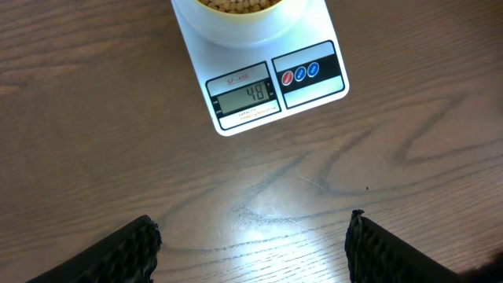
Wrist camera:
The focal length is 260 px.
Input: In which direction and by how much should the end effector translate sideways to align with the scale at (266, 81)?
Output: That's 0.013m right.
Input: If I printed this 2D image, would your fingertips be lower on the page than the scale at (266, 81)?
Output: Yes.
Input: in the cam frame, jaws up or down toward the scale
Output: That's a move up.
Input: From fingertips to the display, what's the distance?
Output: roughly 0.194m
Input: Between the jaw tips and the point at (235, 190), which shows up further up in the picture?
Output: The point at (235, 190) is further up in the picture.
